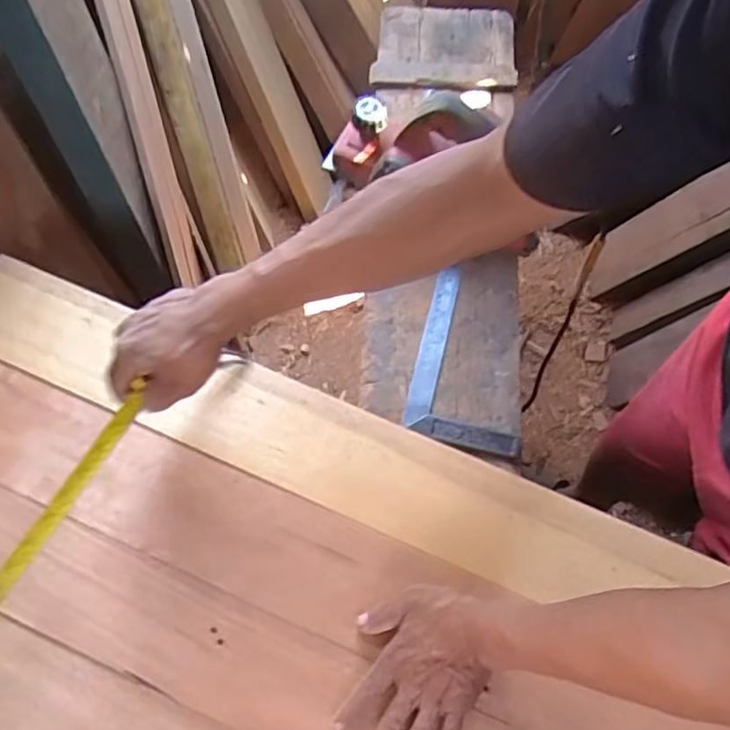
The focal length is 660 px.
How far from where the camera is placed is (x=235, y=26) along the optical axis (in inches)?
44.29

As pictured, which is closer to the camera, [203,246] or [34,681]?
[34,681]

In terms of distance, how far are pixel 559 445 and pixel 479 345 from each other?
0.656 m

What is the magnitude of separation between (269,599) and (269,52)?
3.184 feet

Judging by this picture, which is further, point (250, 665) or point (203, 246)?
point (203, 246)

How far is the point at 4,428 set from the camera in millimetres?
703

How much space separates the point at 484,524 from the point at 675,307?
80.4cm

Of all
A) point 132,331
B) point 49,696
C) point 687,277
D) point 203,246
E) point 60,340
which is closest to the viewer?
point 132,331

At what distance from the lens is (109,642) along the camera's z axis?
0.642 meters

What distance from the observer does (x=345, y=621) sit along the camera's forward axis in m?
0.647

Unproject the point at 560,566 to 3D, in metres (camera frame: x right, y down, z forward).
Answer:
(0.198, 0.204, 0.661)

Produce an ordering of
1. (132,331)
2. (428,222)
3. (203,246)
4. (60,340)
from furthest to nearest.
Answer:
(203,246)
(60,340)
(132,331)
(428,222)

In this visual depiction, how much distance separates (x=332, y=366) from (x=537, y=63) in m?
0.891

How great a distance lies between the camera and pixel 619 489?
1.084 meters

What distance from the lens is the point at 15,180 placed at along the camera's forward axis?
2.594 feet

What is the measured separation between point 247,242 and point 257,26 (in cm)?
36.8

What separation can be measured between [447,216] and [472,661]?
39.2 centimetres

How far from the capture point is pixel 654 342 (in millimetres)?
1258

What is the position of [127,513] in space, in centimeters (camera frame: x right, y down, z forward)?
(-24.0, 15.0, 67.7)

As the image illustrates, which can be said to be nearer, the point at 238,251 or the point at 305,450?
the point at 305,450

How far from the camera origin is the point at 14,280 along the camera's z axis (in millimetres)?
759

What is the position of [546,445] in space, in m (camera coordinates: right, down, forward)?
(0.375, 0.167, 1.351)

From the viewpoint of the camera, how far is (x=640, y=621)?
17.05 inches
